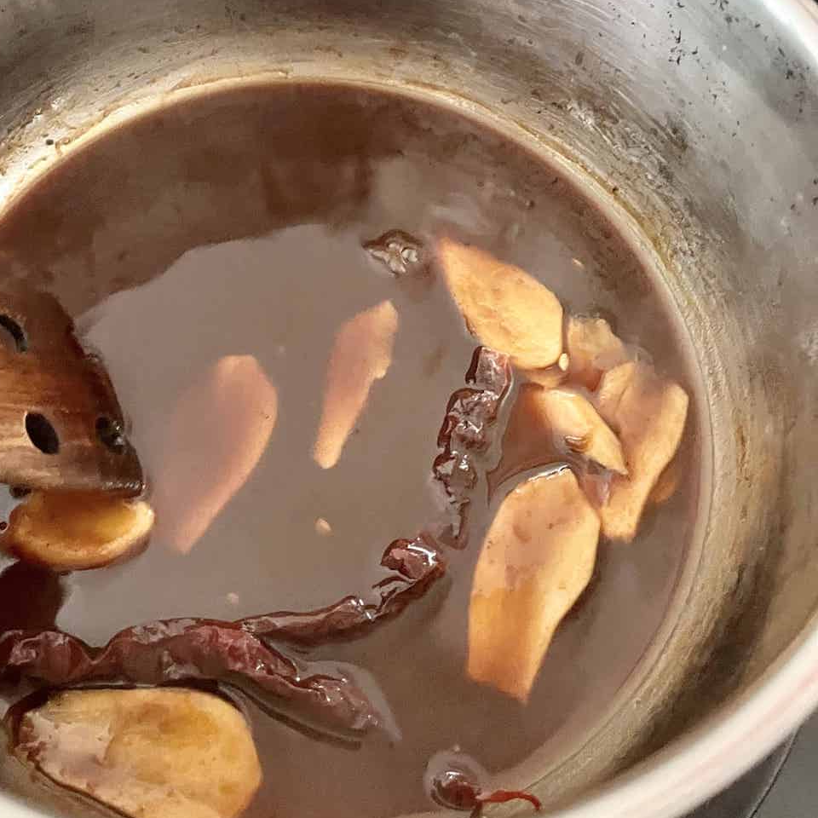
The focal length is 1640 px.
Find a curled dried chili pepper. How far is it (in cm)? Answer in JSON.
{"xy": [188, 664], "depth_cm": 29.9}
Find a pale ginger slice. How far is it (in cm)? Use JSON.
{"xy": [147, 754], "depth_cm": 29.2}
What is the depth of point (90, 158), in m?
0.373
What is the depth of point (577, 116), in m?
0.365
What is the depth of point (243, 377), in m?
0.336
